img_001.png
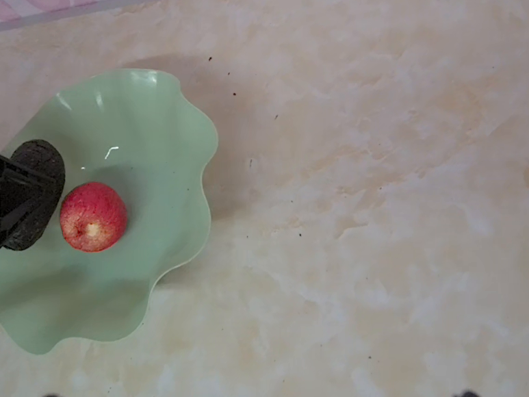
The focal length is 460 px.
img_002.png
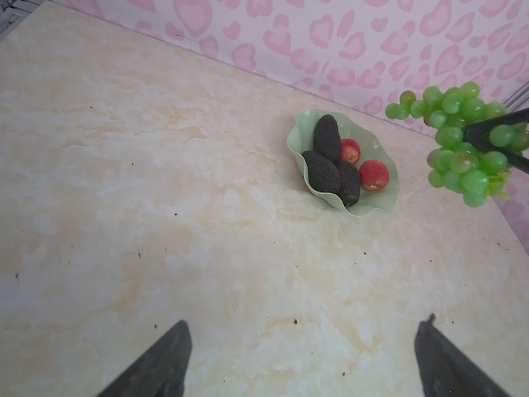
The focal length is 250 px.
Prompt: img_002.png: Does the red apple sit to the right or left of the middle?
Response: right

